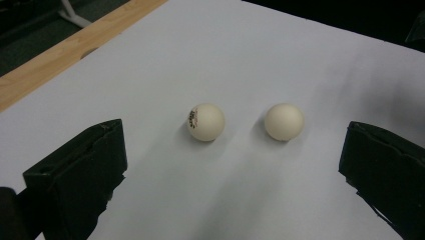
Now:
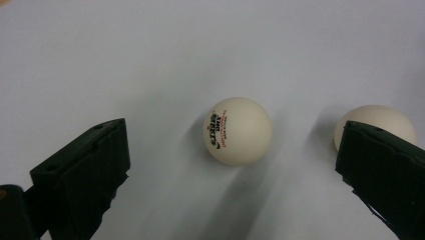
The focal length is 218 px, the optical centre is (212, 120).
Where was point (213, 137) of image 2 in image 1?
[191, 122]
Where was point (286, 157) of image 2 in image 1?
[238, 139]
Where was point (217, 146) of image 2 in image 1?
[193, 127]
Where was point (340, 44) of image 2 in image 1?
[275, 75]
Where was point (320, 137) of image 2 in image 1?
[260, 127]
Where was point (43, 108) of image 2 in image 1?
[96, 119]
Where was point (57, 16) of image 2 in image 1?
[102, 69]
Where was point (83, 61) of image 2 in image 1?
[118, 93]
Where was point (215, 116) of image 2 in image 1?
[191, 112]
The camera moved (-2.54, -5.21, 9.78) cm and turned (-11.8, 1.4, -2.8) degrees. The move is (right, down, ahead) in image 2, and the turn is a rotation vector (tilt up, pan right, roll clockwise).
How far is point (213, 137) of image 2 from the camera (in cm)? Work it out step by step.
In image 1: (191, 122)
Lens distortion: small
Corrected for the turn = (191, 122) rotated by (11.8, -1.4, 2.8) degrees = (186, 75)
Disparity in y = 75 - 137 = -62 px
Pixels from centre = 75 - 120 = -45 px
Depth = (focal length * move down - pixels from centre * move ahead) / disparity = (218 * (-5.21) - (-45) * 9.78) / (-62) = (-1135.78 - (-440.1)) / (-62) = -695.68 / (-62) = 11.2 cm
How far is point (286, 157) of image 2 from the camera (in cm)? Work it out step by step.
In image 1: (238, 139)
Lens distortion: small
Corrected for the turn = (238, 139) rotated by (11.8, -1.4, 2.8) degrees = (233, 95)
Disparity in y = 95 - 157 = -62 px
Pixels from centre = 95 - 120 = -25 px
Depth = (focal length * move down - pixels from centre * move ahead) / disparity = (218 * (-5.21) - (-25) * 9.78) / (-62) = (-1135.78 - (-244.5)) / (-62) = -891.28 / (-62) = 14.4 cm
